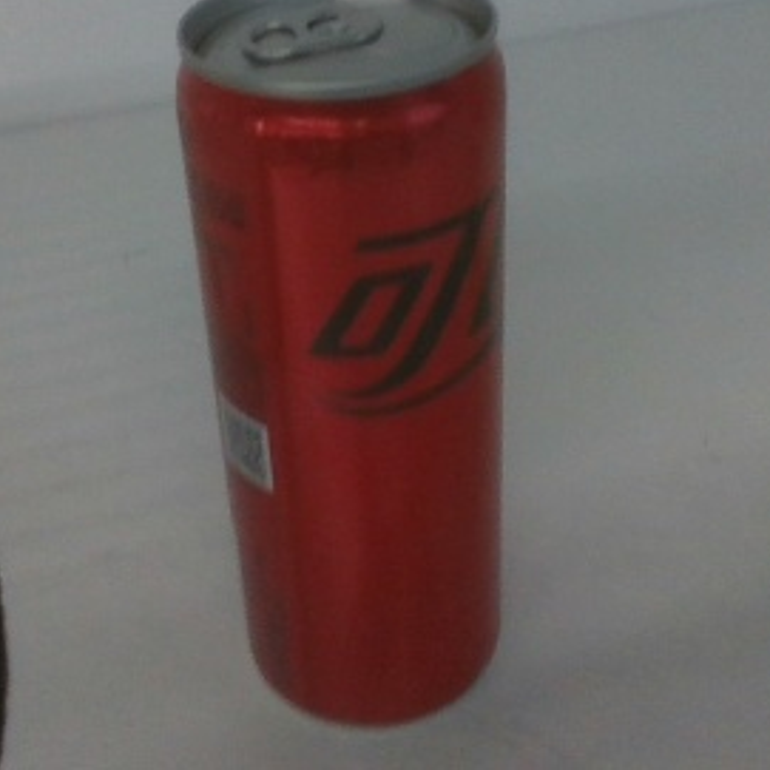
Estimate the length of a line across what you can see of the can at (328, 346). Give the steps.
True size ≈ 5.1 cm
Endpoints: (211, 346), (498, 346)
Size in the image = 498 - 211 = 287 px
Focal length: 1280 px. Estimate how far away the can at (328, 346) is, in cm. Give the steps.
Depth = focal length * true size / size in the image = 1280 * 5.1 / 287 = 22.7 cm
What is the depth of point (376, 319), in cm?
20.6
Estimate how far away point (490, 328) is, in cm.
22.8
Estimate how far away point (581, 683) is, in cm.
28.2
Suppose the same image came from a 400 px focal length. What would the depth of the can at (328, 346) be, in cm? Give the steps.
Depth = focal length * true size / size in the image = 400 * 5.1 / 287 = 7.1 cm
